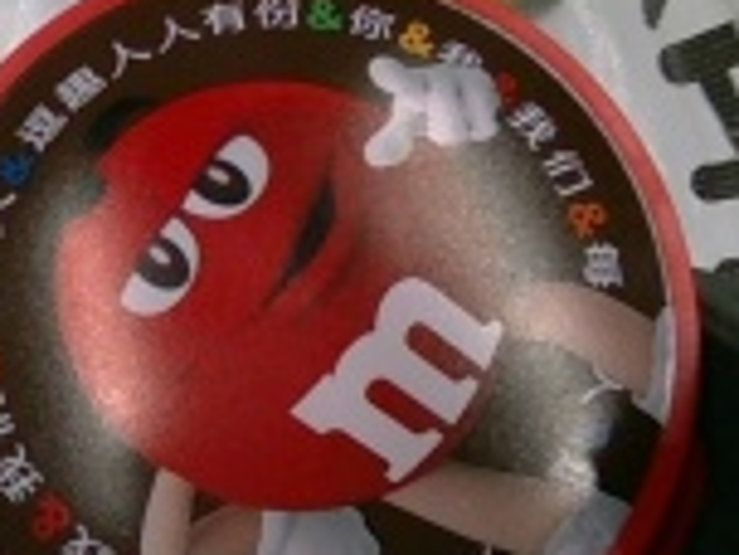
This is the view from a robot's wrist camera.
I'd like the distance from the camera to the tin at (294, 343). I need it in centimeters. 8.4 centimeters
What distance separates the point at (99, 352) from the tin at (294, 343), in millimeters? 15 millimeters
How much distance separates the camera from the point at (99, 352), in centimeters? 8.2 centimeters
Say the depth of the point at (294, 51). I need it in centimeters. 8.7 centimeters
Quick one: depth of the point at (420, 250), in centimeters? 8.6 centimeters
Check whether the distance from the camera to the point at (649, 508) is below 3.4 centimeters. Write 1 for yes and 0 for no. 0
